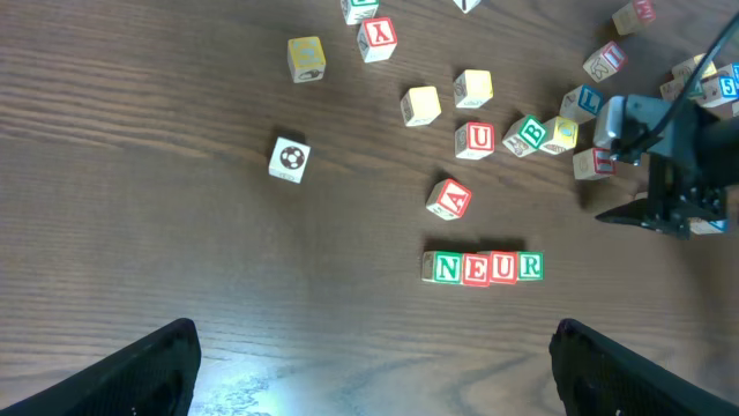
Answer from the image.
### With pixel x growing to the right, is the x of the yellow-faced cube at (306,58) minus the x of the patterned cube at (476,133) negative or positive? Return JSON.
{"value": "negative"}

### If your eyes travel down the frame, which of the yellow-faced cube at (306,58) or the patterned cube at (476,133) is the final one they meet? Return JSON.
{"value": "the patterned cube"}

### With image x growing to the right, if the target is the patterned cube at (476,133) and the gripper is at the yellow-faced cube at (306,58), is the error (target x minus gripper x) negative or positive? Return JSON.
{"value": "positive"}

